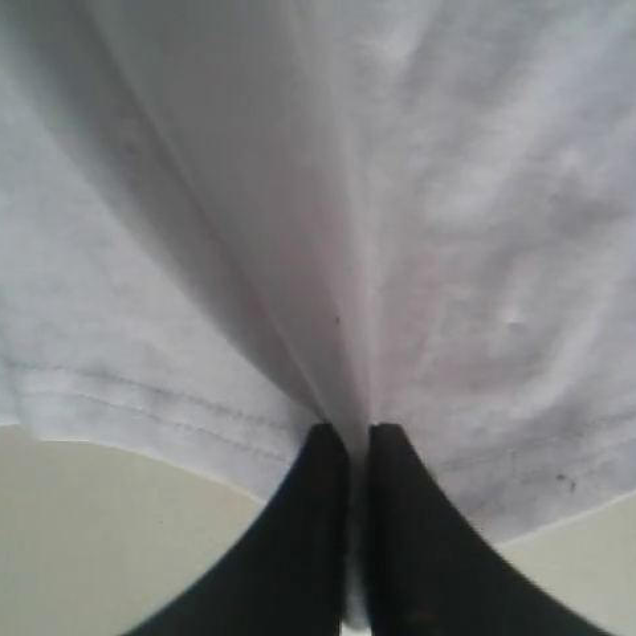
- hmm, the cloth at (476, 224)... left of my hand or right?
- right
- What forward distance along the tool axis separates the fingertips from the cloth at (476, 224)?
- approx. 4.9 cm
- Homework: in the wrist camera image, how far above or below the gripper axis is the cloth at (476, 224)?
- 3.5 cm up
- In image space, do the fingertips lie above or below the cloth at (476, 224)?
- below
